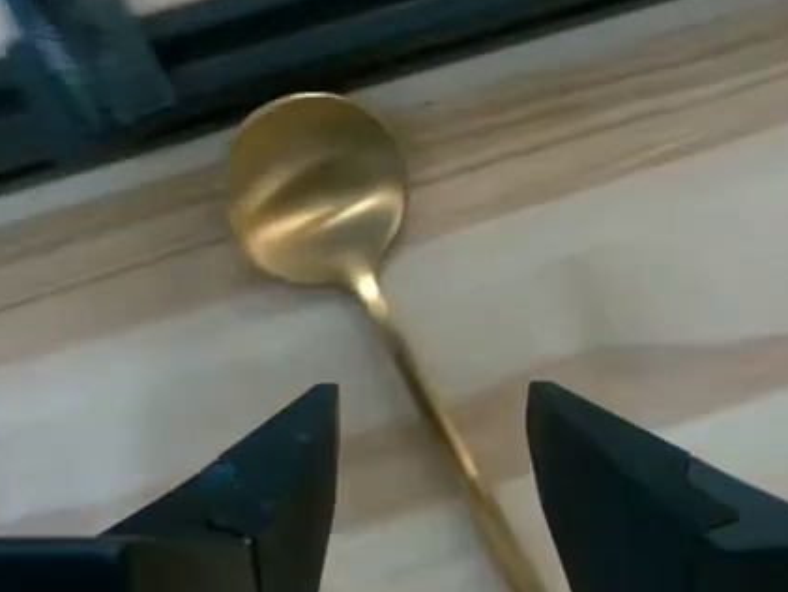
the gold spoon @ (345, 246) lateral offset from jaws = 2.0 cm to the left.
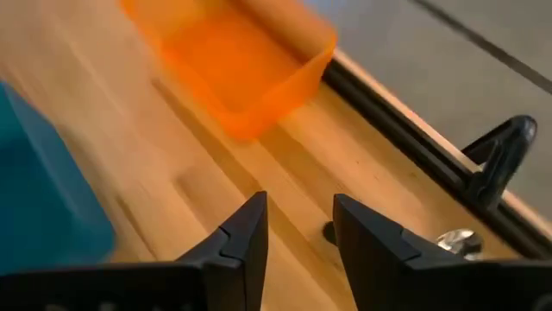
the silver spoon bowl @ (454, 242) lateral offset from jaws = 13.6 cm to the right.
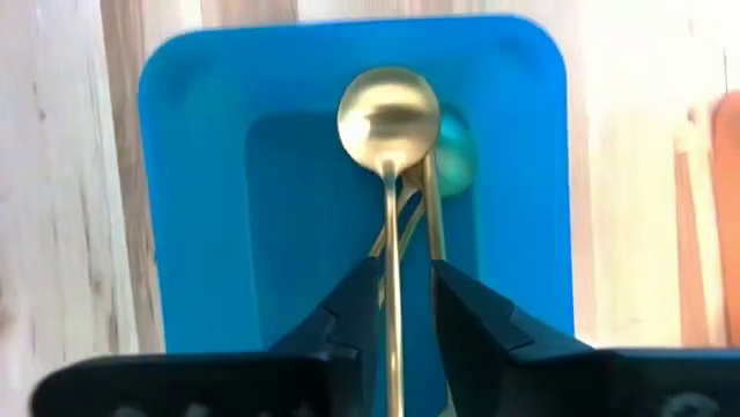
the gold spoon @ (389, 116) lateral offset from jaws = 0.6 cm to the left.
